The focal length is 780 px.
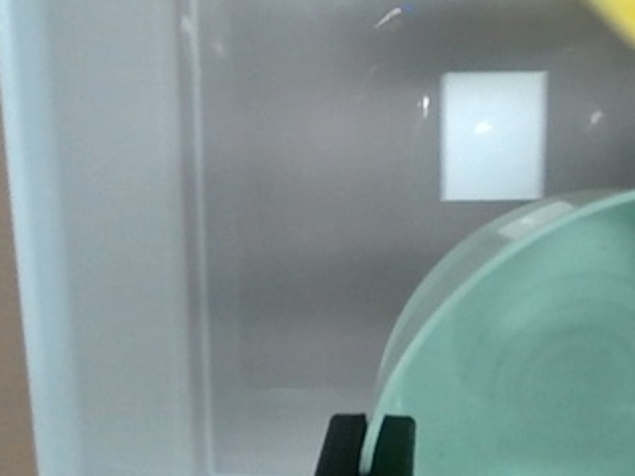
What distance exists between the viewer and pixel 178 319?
1.005 ft

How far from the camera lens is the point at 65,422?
0.22m

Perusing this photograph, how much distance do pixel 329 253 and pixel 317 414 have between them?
0.07m

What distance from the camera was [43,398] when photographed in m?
0.22

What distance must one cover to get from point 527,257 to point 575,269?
0.01 m

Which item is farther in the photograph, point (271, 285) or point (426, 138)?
point (271, 285)

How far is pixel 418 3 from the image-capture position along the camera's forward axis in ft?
0.86

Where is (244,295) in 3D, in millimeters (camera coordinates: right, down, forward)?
(-26, 21, 301)

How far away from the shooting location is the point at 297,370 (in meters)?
0.31

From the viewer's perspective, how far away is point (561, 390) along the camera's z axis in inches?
7.60

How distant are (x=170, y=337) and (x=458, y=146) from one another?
131 millimetres

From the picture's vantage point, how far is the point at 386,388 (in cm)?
14.6

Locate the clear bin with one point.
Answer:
(93,208)

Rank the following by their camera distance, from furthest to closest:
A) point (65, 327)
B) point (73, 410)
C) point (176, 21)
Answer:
point (176, 21) → point (65, 327) → point (73, 410)

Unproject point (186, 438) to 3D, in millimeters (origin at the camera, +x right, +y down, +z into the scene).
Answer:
(-50, 78, 317)

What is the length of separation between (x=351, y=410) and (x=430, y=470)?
119 mm

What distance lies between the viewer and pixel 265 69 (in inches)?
10.82

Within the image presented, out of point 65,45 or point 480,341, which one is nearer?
point 480,341

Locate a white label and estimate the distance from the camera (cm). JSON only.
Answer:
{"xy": [492, 134], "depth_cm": 27.1}
